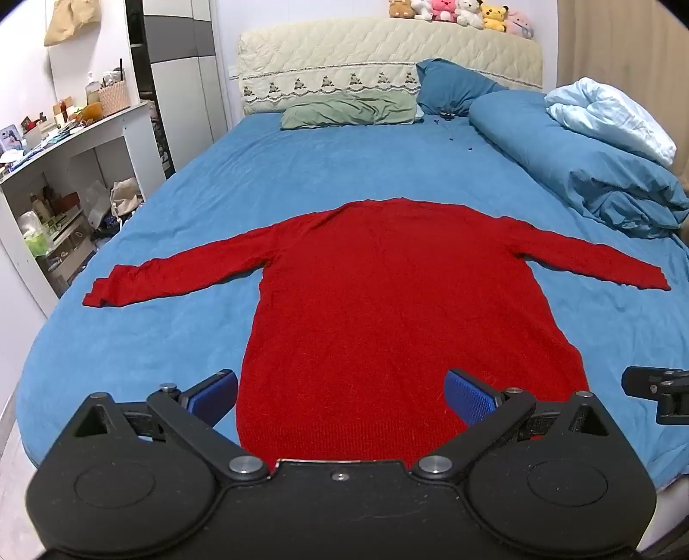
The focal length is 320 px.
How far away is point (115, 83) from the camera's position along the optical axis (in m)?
0.788

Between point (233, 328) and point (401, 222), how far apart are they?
0.390 metres

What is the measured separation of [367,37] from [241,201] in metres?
1.457

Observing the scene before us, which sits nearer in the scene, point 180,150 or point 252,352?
point 252,352

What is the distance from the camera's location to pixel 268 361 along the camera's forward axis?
0.387m

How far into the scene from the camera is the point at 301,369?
0.376 metres

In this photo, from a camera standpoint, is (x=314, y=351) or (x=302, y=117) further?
(x=302, y=117)

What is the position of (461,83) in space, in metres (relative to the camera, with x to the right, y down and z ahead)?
(0.655, -1.173, 1.357)

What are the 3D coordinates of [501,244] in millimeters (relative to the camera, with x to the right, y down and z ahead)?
(308, -107, 555)

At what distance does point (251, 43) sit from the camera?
56.40 inches

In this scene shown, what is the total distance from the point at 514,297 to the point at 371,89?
1650 millimetres

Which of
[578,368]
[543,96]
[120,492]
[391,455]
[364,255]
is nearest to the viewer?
[120,492]

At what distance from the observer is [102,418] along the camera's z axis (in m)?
0.075

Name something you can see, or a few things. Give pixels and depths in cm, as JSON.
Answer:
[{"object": "rolled blue duvet", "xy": [581, 160], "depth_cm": 59.3}, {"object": "blue bed sheet", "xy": [172, 345], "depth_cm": 42.9}, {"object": "red long-sleeved sweater", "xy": [388, 302], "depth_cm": 46.1}]

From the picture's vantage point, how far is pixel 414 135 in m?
1.171

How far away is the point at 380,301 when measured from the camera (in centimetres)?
46.1

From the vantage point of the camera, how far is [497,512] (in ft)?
0.141

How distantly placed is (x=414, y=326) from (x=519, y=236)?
344 millimetres
